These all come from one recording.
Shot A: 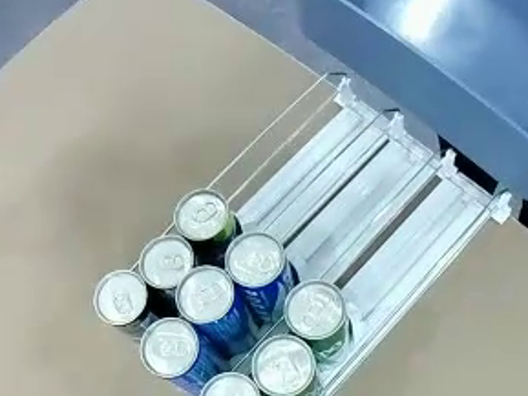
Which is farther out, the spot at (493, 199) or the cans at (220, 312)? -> spot at (493, 199)
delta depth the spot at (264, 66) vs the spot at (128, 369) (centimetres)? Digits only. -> 13.9
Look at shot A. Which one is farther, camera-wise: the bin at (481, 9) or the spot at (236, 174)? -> spot at (236, 174)
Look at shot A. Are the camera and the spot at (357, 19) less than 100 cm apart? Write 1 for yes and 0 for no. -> 1
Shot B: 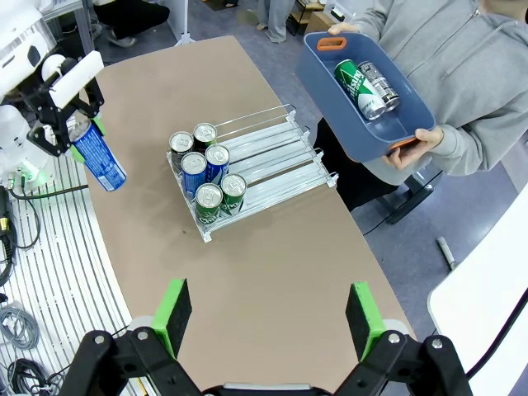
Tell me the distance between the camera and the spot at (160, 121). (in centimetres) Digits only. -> 76.5
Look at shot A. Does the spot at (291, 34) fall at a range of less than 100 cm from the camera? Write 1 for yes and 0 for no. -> 0
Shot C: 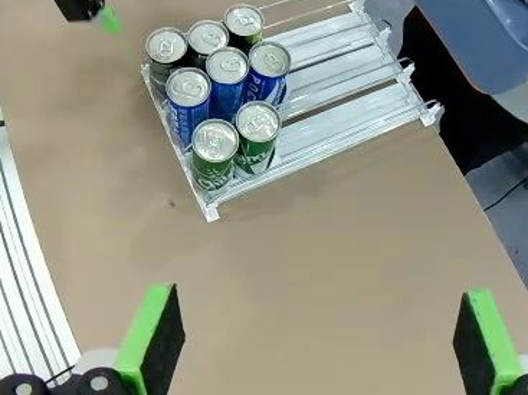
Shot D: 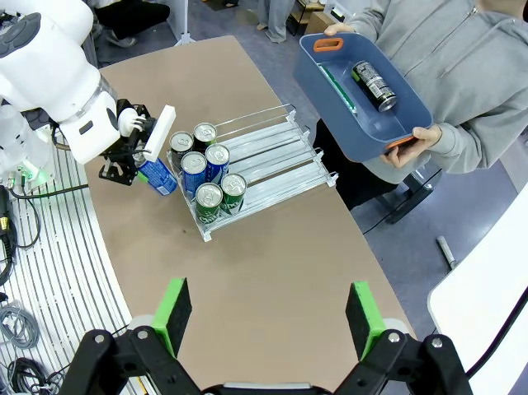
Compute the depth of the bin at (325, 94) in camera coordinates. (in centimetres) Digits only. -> 54.3
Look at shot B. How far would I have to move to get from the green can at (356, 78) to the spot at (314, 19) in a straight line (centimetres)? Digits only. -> 188.4
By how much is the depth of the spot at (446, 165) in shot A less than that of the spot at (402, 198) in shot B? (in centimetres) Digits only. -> 118.9
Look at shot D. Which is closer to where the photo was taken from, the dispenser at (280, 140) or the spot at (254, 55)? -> dispenser at (280, 140)
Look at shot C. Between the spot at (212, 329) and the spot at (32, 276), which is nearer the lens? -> spot at (212, 329)
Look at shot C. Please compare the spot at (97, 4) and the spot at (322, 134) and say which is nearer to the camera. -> spot at (97, 4)
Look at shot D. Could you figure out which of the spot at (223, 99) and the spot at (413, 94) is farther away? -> spot at (223, 99)
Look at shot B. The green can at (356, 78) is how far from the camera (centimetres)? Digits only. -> 56.7
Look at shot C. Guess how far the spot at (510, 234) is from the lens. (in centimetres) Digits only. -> 171.6
